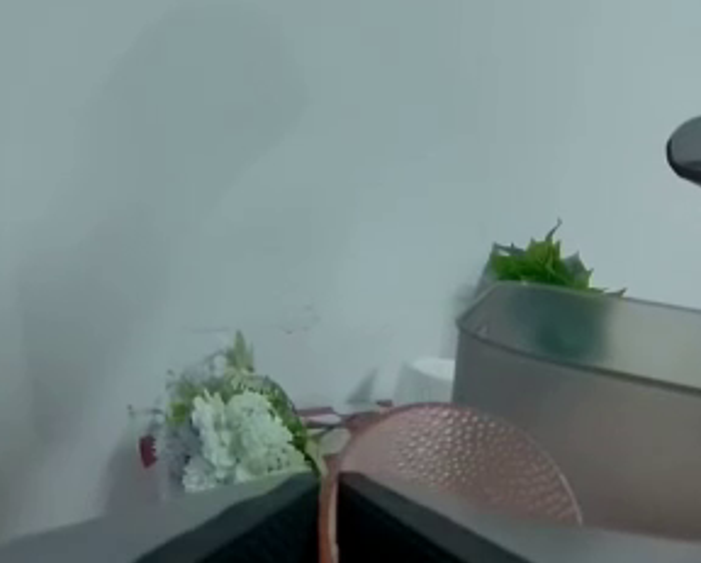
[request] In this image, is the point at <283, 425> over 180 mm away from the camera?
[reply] yes
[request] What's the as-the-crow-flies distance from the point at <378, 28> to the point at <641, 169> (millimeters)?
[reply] 681 mm
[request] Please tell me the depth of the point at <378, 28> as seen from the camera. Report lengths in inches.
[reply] 18.8 in
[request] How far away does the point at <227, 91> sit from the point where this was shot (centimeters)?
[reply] 42.9 cm
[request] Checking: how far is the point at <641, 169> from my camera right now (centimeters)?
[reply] 72.1 cm
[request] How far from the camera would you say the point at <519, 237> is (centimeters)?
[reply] 61.9 cm
